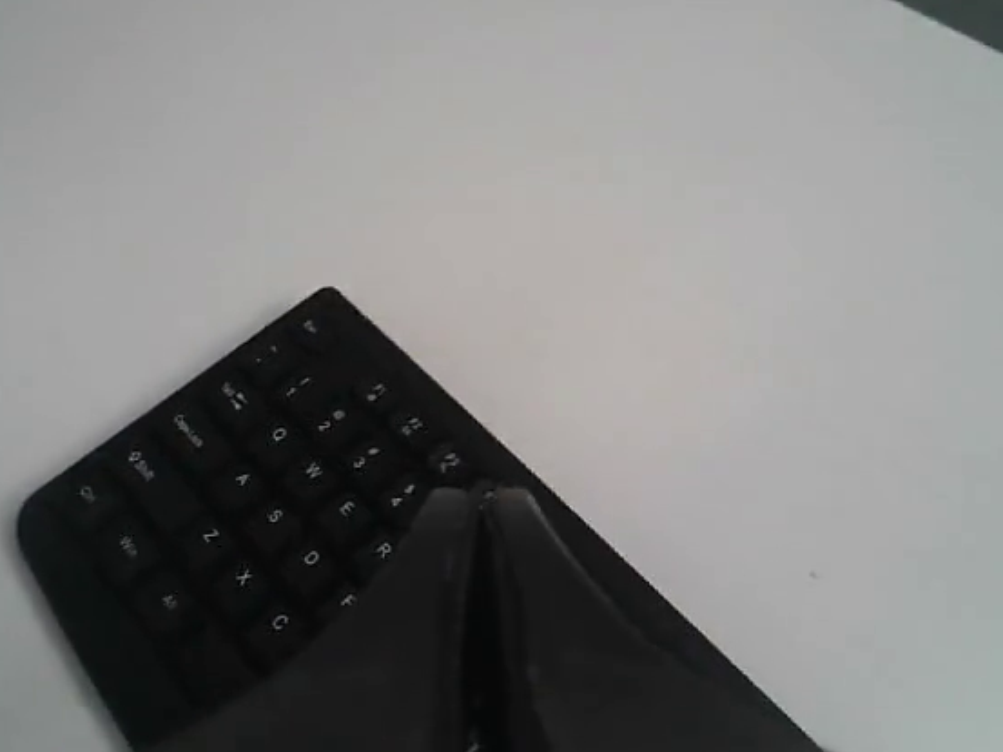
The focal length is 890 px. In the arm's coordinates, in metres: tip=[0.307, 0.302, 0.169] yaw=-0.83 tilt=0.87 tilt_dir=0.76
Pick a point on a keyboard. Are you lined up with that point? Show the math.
Keyboard: at (227, 524)
Going straight down, the gripper lands at: (468, 749)
Offset right in the image ≈ -0.080 m
Offset up in the image ≈ 0.065 m
Image right, in the arm's axes = (cos(yaw), sin(yaw)) = (cos(-0.83), sin(-0.83)) = (0.675, -0.738)
Image up, in the arm's axes = (-sin(yaw), cos(yaw)) = (0.738, 0.675)
Move = offset right × image right + offset up × image up = -0.080 × (0.675, -0.738) + 0.065 × (0.738, 0.675) = (-0.006, 0.103) m
Goal = tip + move = (0.307, 0.302) + (-0.006, 0.103) = (0.301, 0.405) m
Distance to move = √((-0.006)² + 0.103²) = 0.103 m
Lined up (within 0.02 m)? 0.103 ≥ 0.02, so no
